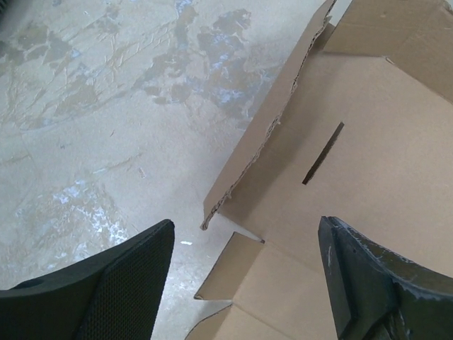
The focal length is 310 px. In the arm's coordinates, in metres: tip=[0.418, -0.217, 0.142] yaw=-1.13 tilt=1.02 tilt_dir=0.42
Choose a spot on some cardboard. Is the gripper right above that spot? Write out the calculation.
Cardboard: at (411, 148)
Going straight down, the gripper lands at: (250, 224)
Offset right in the picture: about 0.134 m
Offset up in the picture: about 0.063 m
Picture right, in the arm's axes = (cos(yaw), sin(yaw)) = (cos(-1.13), sin(-1.13)) = (0.427, -0.904)
Picture up, in the arm's axes = (-sin(yaw), cos(yaw)) = (0.904, 0.427)
Move = offset right * picture right + offset up * picture up = 0.134 * (0.427, -0.904) + 0.063 * (0.904, 0.427) = (0.114, -0.094) m
Goal = tip + move = (0.418, -0.217) + (0.114, -0.094) = (0.532, -0.311) m
Length of the move = sqrt(0.114^2 + (-0.094)^2) = 0.148 m
Lined up (within 0.02 m)? 0.148 >= 0.02, so no
